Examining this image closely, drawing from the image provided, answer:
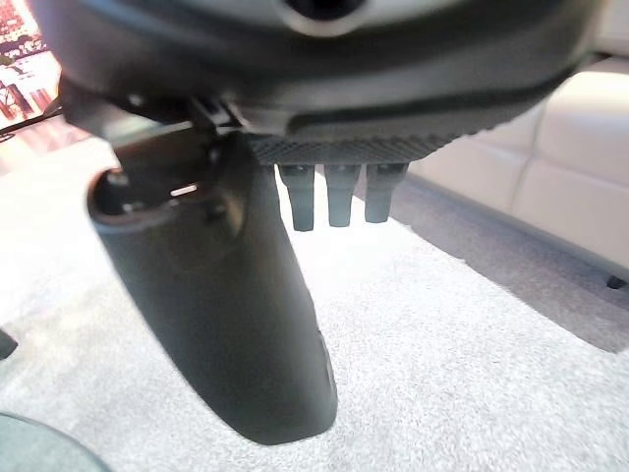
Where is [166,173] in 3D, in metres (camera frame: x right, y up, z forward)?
(-0.031, 0.015, 0.064)

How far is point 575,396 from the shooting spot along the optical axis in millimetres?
437

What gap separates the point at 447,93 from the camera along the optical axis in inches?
1.97

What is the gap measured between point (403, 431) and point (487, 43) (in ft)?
1.752

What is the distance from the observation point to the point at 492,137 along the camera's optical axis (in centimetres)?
57.9

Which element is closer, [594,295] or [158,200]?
[158,200]

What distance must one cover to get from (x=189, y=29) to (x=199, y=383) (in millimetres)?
78

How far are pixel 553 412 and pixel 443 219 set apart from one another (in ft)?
1.608

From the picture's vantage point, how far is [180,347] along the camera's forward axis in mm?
73

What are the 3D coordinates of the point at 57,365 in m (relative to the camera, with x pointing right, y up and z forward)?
(-0.625, -0.297, 0.718)

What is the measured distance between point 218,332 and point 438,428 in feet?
1.660

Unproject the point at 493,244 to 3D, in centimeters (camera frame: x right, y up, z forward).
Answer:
(42.6, -0.2, 70.3)

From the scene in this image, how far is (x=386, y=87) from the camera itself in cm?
4.9

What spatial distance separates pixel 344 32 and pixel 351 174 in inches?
2.16

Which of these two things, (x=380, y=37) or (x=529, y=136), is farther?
(x=529, y=136)

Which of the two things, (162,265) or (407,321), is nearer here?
(162,265)

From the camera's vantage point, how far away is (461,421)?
0.450 metres

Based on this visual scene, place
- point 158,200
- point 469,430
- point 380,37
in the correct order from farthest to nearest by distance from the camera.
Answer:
point 469,430 > point 158,200 > point 380,37

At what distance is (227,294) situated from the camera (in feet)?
0.221

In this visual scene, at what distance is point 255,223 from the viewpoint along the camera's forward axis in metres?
0.066

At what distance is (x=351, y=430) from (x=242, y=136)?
526mm

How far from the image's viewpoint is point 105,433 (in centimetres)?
56.1

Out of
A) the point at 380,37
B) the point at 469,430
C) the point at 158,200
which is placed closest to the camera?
the point at 380,37
